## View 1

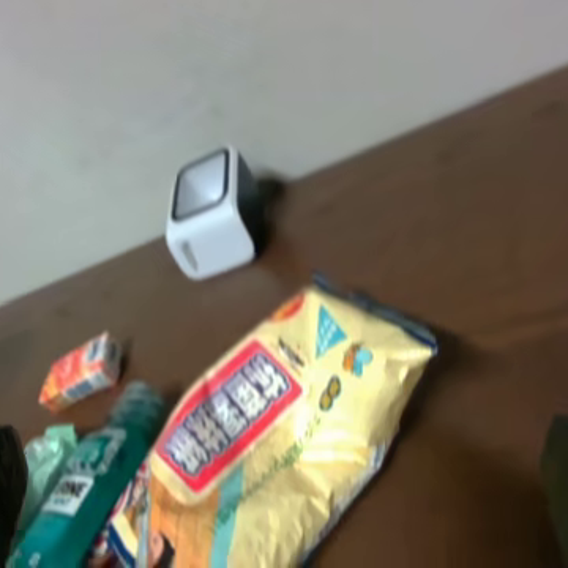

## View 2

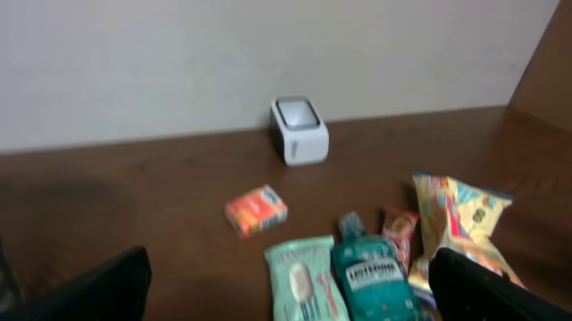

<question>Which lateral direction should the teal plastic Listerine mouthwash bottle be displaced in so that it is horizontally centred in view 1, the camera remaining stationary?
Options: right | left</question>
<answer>right</answer>
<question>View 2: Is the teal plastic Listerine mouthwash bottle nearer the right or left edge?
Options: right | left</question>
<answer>right</answer>
